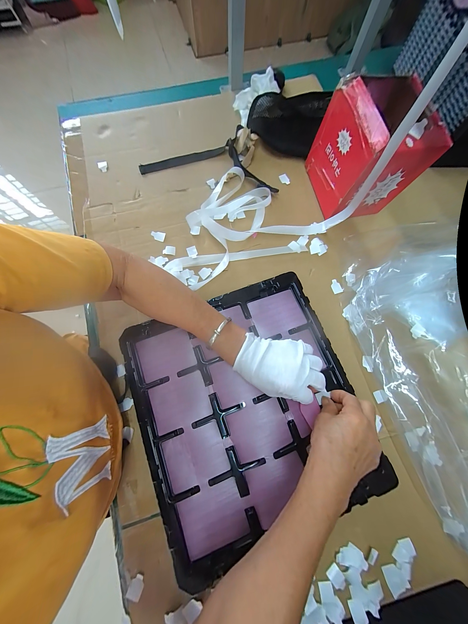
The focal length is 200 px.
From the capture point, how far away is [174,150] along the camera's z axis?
44.4 centimetres

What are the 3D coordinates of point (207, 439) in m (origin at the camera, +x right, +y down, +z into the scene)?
(-0.040, 0.197, 0.312)

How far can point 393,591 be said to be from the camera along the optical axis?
0.857 feet

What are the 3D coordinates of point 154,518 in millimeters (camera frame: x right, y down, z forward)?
(-114, 294, 287)

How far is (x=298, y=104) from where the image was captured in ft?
1.502

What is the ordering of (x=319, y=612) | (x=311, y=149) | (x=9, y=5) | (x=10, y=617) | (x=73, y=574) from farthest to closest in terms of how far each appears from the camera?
(x=9, y=5), (x=311, y=149), (x=319, y=612), (x=73, y=574), (x=10, y=617)

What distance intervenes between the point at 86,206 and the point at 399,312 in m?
0.630

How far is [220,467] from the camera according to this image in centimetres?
30.4

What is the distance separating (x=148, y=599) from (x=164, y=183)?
67.5 cm

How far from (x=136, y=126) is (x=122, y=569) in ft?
2.608

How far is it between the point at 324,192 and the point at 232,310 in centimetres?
29.4

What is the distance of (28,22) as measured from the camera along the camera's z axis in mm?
1421

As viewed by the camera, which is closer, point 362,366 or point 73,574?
point 73,574

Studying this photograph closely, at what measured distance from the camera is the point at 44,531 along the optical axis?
152 millimetres

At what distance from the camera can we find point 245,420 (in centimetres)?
31.7

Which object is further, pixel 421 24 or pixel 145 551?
pixel 421 24

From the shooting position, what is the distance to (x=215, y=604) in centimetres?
19.3

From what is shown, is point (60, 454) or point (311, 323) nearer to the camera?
point (60, 454)

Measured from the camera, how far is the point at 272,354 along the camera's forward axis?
0.284m

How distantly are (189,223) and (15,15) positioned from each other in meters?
2.445

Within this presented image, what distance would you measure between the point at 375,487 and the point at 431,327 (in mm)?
270

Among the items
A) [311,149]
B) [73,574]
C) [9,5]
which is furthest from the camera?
[9,5]

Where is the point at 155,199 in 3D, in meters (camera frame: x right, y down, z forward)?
(-0.163, -0.235, 0.420)
